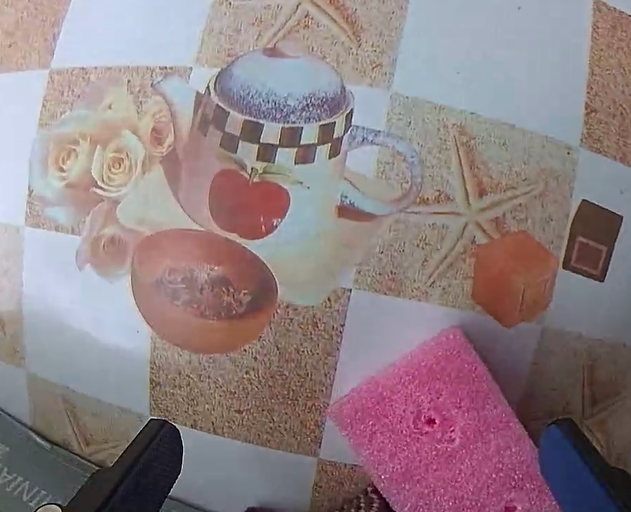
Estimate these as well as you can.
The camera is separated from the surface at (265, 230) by 13.7 cm.
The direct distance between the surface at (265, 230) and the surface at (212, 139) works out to 3.6 cm.
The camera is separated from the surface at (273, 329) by 14.0 cm.
